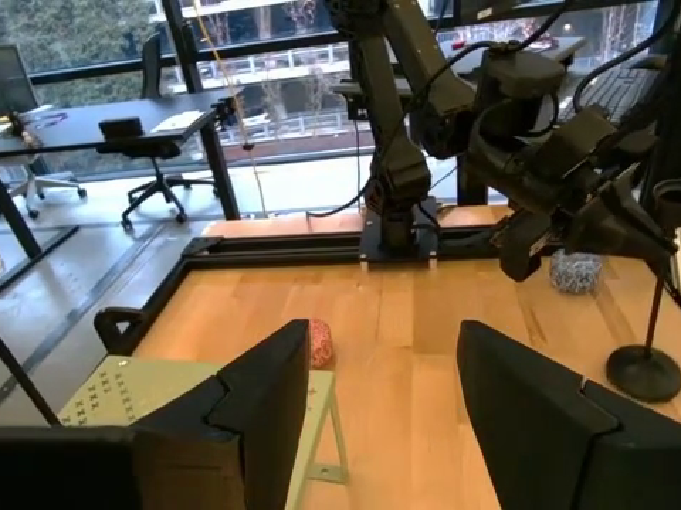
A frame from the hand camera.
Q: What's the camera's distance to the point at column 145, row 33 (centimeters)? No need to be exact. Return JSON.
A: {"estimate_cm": 335}
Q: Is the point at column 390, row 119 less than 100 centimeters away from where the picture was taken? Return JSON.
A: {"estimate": true}
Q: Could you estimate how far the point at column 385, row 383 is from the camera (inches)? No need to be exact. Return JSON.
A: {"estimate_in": 21}
